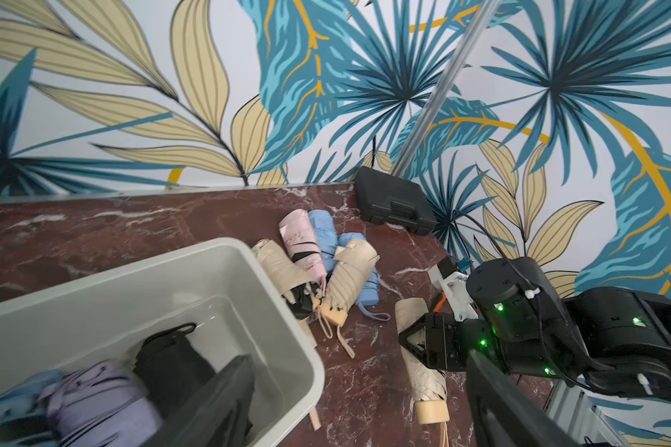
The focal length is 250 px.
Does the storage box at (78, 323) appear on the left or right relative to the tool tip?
left
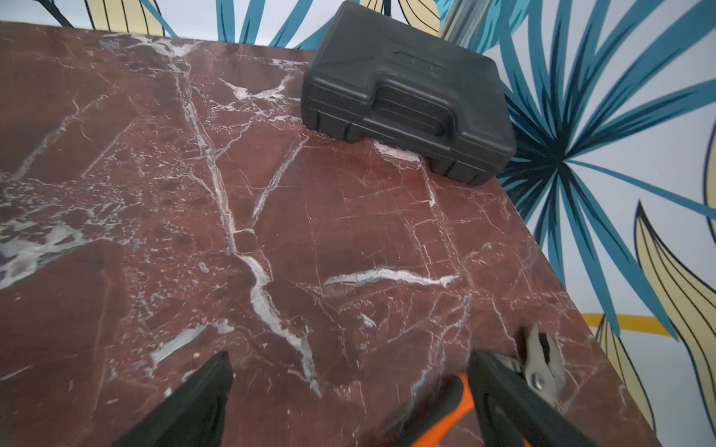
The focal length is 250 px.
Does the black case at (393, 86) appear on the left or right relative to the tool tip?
right
